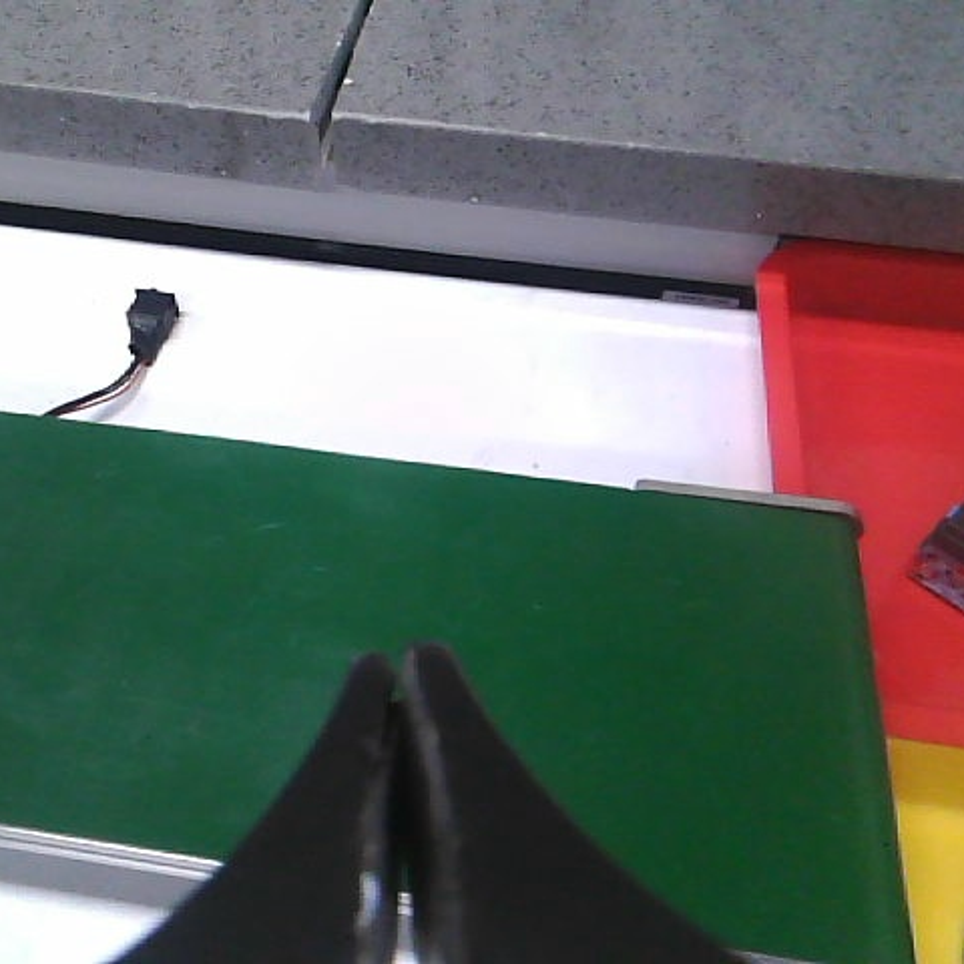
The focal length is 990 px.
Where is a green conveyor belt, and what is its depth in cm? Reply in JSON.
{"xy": [87, 631], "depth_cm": 32.3}
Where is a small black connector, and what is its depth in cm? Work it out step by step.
Pixel: (153, 312)
Opposite edges: (135, 354), (163, 291)
Span in pixels = √((163 - 135)² + (354 - 291)²) = 69 px
Real span ≈ 3.6 cm
Distance from the camera = focal length × real span / span in pixels = 990 × 3.6 / 69 = 51.7 cm
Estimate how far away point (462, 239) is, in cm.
51.5
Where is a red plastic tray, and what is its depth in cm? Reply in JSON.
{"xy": [900, 352], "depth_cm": 49.2}
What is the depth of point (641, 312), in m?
0.510
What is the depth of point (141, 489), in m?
0.356
